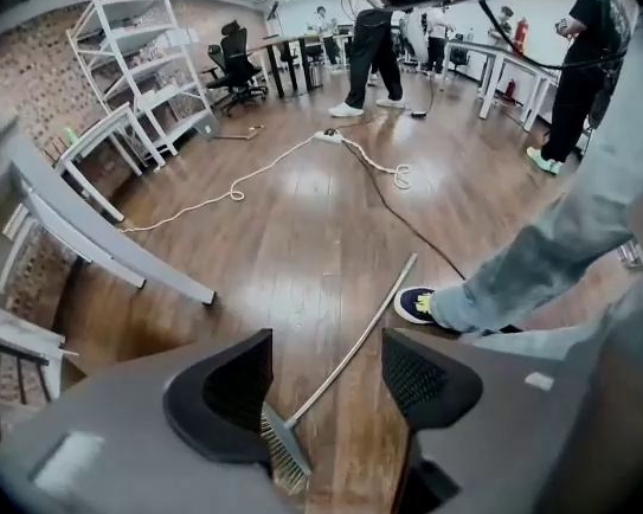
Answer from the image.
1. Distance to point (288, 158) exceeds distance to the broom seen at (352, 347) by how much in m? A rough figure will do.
0.52 metres.
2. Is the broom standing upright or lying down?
Lying down
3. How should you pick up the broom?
Grip it firmly by the handle
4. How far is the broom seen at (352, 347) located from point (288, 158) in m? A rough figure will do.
1.07 metres.
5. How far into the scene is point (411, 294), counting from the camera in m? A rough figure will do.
0.50 metres.
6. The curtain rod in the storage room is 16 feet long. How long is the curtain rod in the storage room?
The curtain rod in the storage room is 16 feet long.
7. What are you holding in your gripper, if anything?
I don't appear to be holding anything, as my jaws are open with a gap between them.
